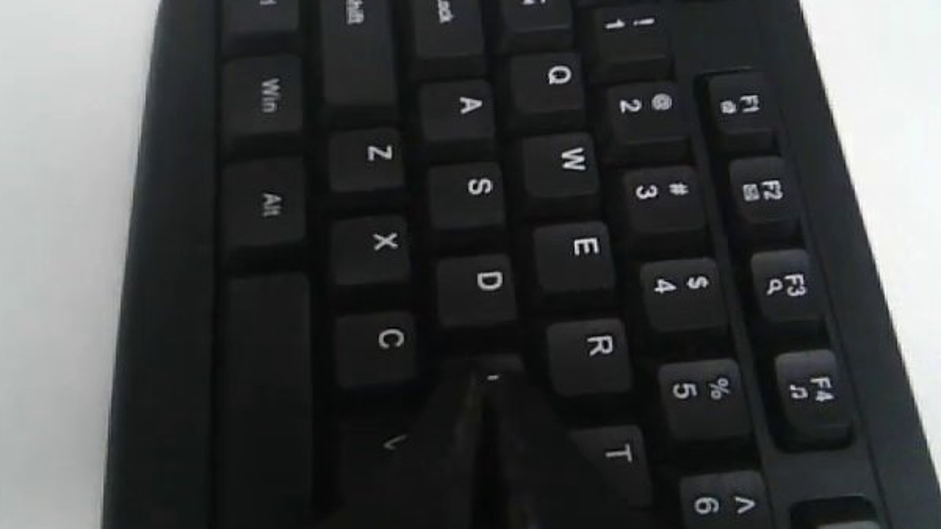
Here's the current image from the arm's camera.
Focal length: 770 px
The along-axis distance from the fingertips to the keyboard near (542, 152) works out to 5 cm.
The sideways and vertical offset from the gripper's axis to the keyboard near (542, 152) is 1 cm right and 4 cm up.
